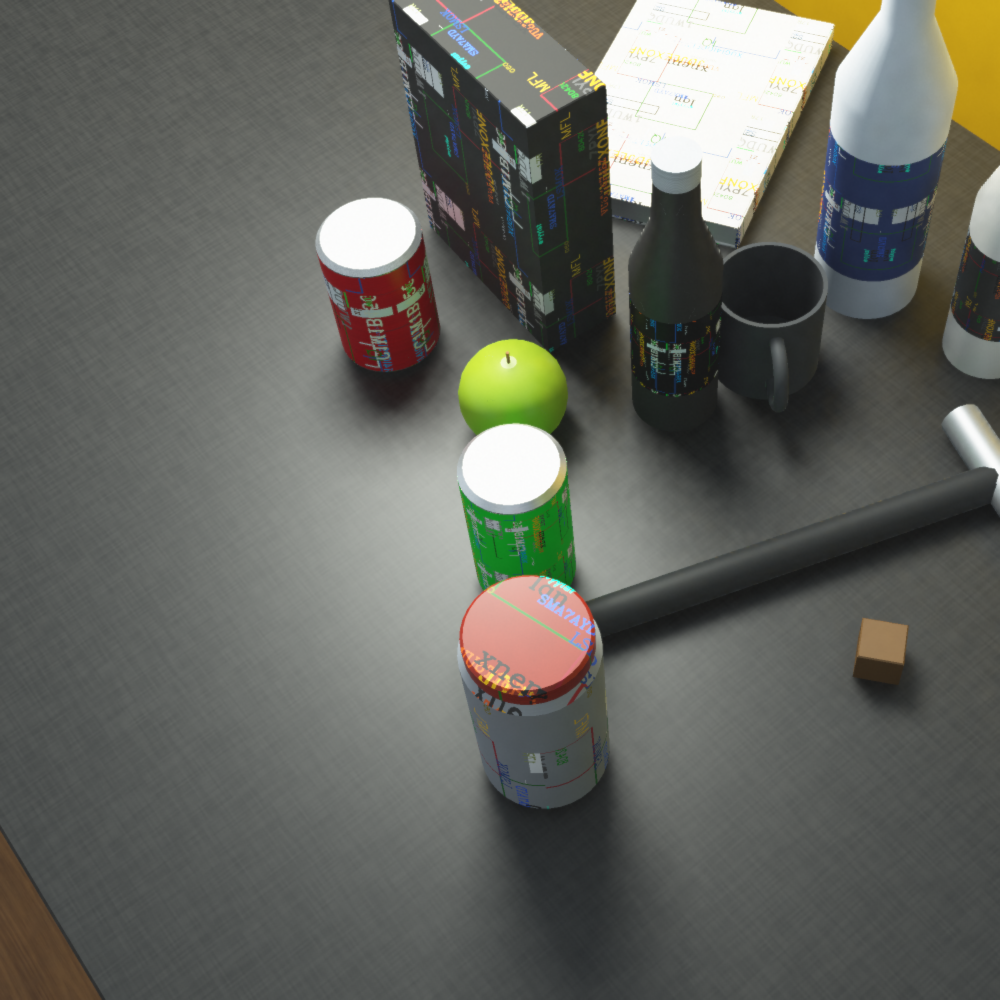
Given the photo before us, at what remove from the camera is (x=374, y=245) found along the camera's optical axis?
1.02 meters

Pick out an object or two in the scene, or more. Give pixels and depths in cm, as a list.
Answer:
- book (709, 99): 119.5 cm
- can (517, 505): 87.5 cm

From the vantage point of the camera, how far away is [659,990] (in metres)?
0.83

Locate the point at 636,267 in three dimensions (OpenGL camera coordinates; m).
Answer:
(0.085, 0.145, -0.936)

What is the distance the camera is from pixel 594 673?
79.6 centimetres

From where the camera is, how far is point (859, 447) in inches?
40.24

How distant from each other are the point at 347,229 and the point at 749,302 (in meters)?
0.29

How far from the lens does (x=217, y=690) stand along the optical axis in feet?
3.16

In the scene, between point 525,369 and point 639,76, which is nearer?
point 525,369

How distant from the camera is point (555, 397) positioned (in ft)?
3.30

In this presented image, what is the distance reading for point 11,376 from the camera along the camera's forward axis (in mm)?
1129

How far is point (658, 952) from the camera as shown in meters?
0.84

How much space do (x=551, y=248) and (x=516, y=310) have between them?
10.2 centimetres

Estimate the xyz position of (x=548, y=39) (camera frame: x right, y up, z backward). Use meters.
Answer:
(0.031, 0.295, -0.957)

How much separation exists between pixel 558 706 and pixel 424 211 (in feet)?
1.74

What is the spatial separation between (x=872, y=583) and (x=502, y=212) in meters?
0.35

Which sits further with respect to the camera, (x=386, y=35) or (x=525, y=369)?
(x=386, y=35)

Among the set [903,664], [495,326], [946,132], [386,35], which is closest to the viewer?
[903,664]
